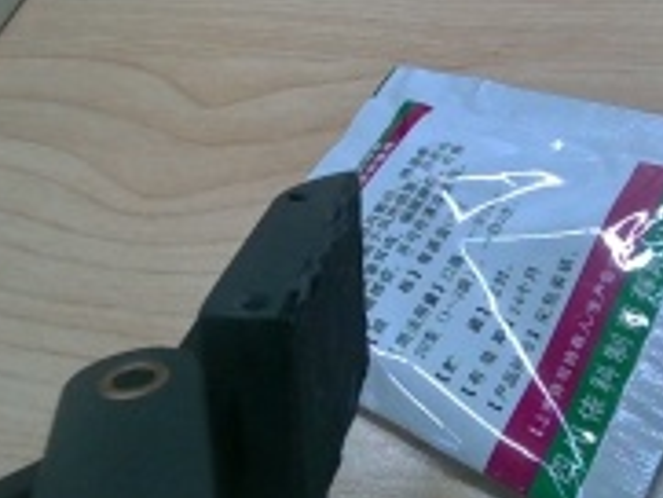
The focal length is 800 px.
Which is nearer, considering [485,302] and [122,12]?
[485,302]

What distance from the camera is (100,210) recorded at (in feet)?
0.58

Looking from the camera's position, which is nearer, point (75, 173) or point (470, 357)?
point (470, 357)

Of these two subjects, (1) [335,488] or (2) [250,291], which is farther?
(1) [335,488]

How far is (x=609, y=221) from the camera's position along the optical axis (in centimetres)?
12.9

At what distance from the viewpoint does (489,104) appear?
0.15 meters

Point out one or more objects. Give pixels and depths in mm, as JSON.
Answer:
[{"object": "packet", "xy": [532, 298], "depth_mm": 128}]

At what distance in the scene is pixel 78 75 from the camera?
202 mm

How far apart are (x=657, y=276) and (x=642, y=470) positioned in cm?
3.0

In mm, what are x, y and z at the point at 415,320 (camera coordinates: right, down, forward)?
(14, 12, 132)

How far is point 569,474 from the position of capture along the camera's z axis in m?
0.12

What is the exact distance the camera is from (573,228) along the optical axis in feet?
0.43

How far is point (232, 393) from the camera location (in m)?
0.07

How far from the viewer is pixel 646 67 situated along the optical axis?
0.506 ft

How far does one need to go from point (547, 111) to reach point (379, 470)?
0.07 metres

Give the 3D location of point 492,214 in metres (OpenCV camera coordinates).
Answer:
(0.028, -0.006, 0.137)

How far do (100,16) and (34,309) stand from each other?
0.272ft

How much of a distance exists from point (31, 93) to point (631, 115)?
0.14 meters
